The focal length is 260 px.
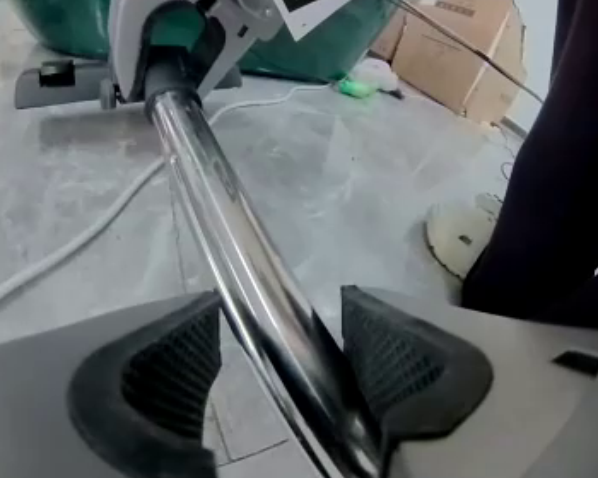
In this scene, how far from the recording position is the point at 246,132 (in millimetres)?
322

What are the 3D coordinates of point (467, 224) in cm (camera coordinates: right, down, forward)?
(19.0, -0.8, 27.2)

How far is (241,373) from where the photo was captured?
0.515ft

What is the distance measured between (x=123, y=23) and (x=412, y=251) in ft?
1.107

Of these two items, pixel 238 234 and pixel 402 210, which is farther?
pixel 402 210

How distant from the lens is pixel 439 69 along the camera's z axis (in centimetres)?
101.0

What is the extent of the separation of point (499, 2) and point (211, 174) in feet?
4.774

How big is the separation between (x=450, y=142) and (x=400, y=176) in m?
0.417

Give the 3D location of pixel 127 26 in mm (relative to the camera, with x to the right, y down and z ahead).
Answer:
(-112, -130, 107)

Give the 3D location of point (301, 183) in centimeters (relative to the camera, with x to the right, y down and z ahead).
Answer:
(0.3, -6.3, 29.5)

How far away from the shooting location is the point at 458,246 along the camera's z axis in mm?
277

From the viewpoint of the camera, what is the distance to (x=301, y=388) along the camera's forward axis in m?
0.092

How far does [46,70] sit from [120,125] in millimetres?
108

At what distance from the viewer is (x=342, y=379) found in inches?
3.75

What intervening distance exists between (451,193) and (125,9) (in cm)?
51.6

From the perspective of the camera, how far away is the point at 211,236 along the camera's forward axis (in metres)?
0.108

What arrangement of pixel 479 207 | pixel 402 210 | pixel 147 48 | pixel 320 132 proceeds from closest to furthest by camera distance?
pixel 147 48, pixel 479 207, pixel 402 210, pixel 320 132

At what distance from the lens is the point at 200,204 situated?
0.110 m

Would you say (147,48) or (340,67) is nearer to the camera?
(147,48)

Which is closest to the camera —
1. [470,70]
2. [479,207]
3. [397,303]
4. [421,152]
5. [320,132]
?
[397,303]

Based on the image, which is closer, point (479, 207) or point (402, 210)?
point (479, 207)

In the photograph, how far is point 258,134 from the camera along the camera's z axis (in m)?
0.331

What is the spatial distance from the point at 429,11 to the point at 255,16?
1.405m
